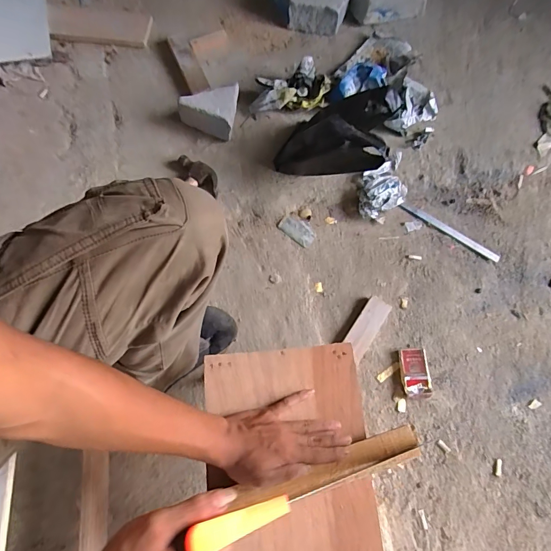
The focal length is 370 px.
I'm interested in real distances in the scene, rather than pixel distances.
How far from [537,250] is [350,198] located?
18.43 inches

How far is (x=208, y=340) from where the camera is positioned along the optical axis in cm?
72.5

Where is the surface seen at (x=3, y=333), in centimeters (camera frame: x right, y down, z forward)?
(-18.4, 3.9, 25.0)

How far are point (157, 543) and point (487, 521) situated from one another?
691 mm

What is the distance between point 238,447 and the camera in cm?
45.3

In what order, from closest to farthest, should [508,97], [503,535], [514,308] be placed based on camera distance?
[503,535] < [514,308] < [508,97]

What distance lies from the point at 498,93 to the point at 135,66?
0.987 meters

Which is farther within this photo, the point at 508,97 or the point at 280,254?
the point at 508,97

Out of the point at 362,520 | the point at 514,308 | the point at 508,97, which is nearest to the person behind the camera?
the point at 362,520

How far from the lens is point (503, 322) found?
81.6 centimetres

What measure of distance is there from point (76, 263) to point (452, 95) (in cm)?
106.2

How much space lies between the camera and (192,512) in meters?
0.294

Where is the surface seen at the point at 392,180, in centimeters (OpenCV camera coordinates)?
(26.8, -21.8, 84.7)

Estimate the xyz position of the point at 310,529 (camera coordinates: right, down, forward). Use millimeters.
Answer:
(46, 328, 474)

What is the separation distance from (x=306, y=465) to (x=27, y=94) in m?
1.044

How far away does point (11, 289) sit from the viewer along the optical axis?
0.314 m

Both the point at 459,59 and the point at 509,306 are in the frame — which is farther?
the point at 459,59

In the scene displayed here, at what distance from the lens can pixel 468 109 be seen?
99.6 centimetres

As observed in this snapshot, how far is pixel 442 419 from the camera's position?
742 millimetres

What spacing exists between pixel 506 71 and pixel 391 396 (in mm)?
993

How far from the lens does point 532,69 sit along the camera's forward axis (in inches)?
42.93

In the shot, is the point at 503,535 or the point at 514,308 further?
the point at 514,308

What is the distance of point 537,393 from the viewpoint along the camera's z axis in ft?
2.519
